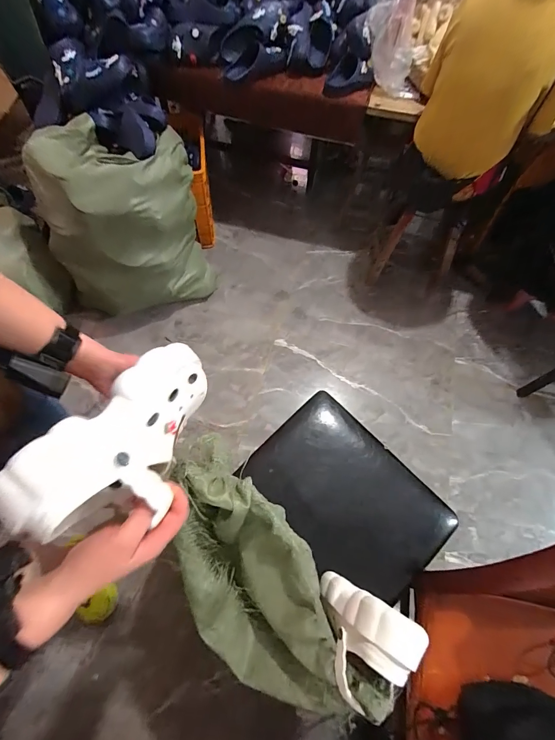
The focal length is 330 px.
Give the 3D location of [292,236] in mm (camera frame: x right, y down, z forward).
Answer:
(95, -831, 2051)

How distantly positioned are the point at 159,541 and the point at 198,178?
157.1 centimetres

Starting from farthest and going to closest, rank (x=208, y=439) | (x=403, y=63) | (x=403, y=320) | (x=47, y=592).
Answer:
(x=403, y=320) > (x=403, y=63) > (x=208, y=439) > (x=47, y=592)

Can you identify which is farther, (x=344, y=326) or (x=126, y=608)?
(x=344, y=326)

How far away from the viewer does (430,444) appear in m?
1.39

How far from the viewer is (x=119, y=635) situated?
108.5cm

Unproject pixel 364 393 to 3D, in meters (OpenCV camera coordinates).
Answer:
(0.388, 0.105, 1.478)

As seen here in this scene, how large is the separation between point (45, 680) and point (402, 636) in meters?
1.22

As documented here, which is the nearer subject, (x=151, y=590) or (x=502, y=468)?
(x=151, y=590)

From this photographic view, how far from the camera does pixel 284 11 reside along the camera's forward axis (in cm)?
130.1

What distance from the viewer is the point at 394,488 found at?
0.84 metres

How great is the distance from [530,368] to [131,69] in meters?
2.15

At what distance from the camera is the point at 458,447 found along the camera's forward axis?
1.39m

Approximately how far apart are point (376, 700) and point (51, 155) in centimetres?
164.4

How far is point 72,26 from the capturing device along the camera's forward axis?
1.28 meters

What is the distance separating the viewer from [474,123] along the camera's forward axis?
3.890ft

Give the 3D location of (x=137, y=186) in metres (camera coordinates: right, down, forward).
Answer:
(-0.474, -0.620, 1.113)

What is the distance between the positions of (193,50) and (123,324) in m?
1.21

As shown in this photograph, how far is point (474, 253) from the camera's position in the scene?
165.6 centimetres

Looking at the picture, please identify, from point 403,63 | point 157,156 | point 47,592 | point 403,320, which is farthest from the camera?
point 403,320

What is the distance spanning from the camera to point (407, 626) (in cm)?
47.1

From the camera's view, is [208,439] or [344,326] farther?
[344,326]

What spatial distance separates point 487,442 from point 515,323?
0.61m
